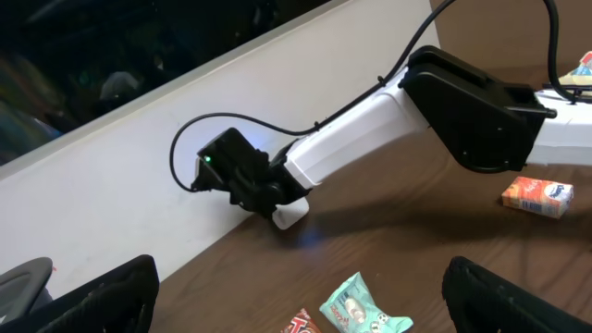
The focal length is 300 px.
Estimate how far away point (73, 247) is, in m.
0.600
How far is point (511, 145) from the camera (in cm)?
27.6
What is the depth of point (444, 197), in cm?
55.5
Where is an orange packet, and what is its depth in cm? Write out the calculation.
Position in the image: (541, 197)
Edge pixels: (534, 212), (540, 179)
Apparent size = sqrt((540 - 534)**2 + (212 - 179)**2) = 34 px
Physical size ~ 5.2 cm
Depth = focal length * physical size / apparent size = 300 * 5.2 / 34 = 45.9 cm
